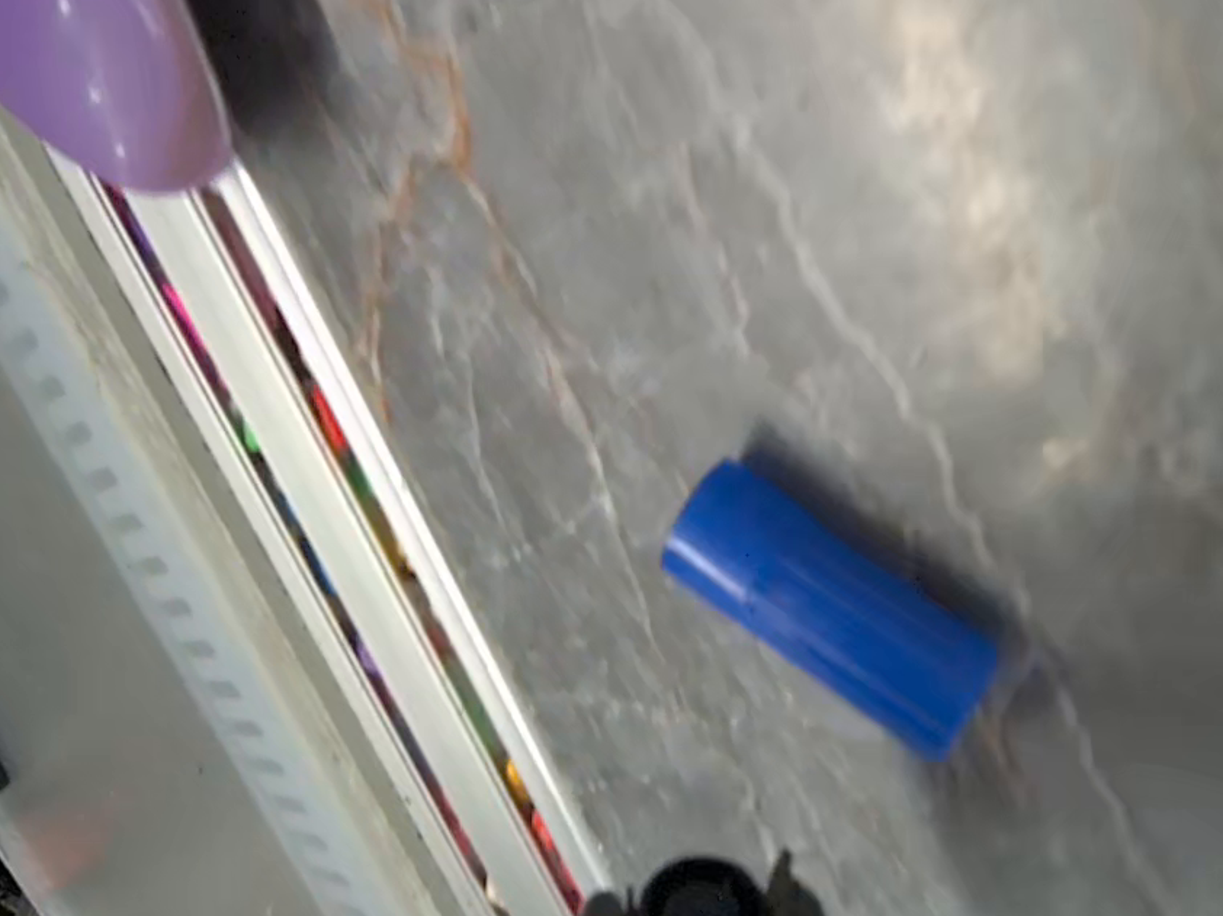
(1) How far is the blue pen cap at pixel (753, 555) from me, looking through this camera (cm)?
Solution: 10.3 centimetres
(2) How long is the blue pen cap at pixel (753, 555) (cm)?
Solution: 3.5 centimetres
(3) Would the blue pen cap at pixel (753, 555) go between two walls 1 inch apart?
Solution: yes
